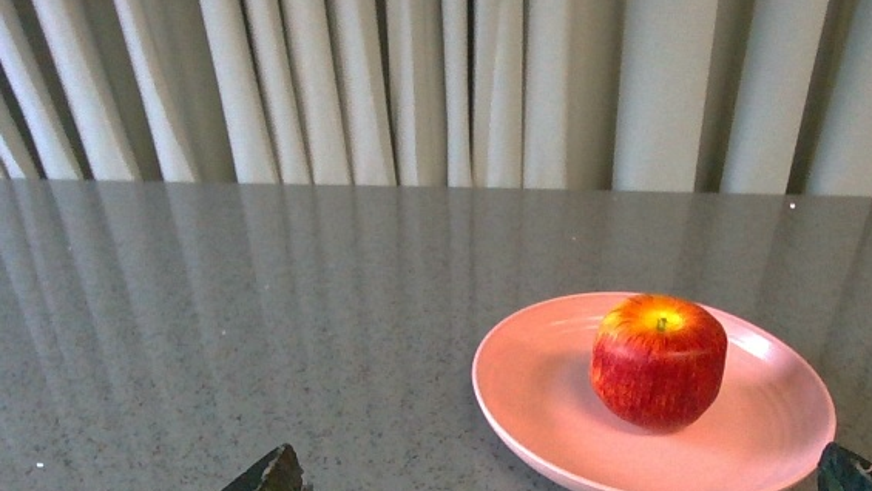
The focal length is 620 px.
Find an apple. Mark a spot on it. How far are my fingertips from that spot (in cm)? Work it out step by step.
Where the fingertips would meet: pixel (547, 453), depth ≈ 10.2 cm
Apple: pixel (659, 346), depth ≈ 30.4 cm
Ahead = object depth − fingertip depth = 30.4 − 10.2 = 20.2 cm
Right of the fingertips ≈ 7.3 cm
Down from the fingertips ≈ -1.0 cm
Straight-line distance = √(ahead² + right² + down²) = √(20.2² + 7.3² + (-1.0)²) = 21.5 cm
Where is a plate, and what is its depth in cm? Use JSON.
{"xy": [763, 434], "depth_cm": 33.4}
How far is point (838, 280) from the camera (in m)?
0.539
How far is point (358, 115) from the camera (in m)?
0.709
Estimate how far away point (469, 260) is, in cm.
56.6
